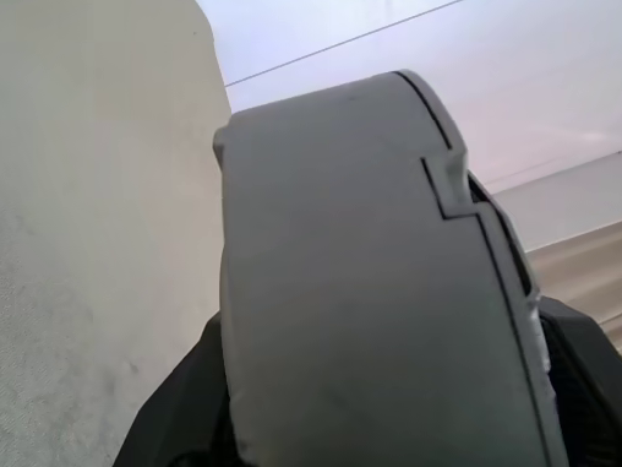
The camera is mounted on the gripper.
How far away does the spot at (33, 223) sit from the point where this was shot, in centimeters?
21.1 cm
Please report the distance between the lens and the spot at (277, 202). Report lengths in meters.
0.073 m
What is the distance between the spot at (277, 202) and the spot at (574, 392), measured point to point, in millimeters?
51 mm
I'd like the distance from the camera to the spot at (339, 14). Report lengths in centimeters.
82.8 cm
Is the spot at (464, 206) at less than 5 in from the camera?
yes
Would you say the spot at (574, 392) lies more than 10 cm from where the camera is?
no
